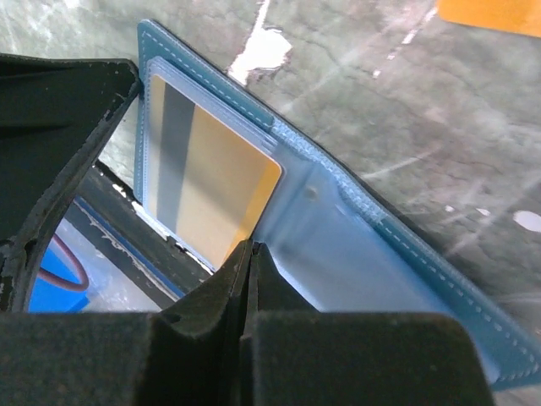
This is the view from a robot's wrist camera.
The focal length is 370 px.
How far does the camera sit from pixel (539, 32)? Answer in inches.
2.5 in

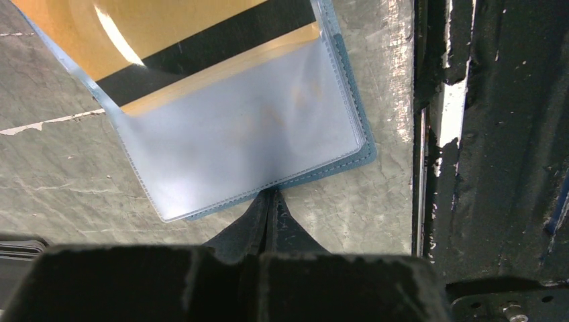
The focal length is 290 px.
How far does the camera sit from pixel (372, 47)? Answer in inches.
4.4 in

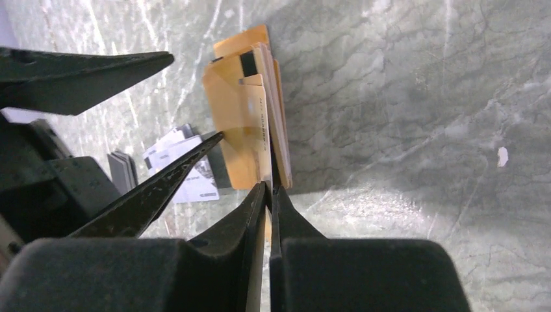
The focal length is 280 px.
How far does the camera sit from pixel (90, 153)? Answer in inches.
19.2 in

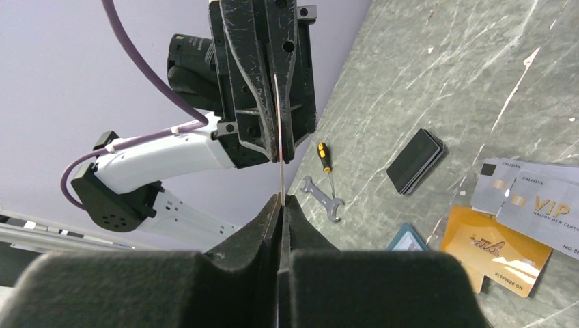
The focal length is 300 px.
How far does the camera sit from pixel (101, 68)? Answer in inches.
26.8 in

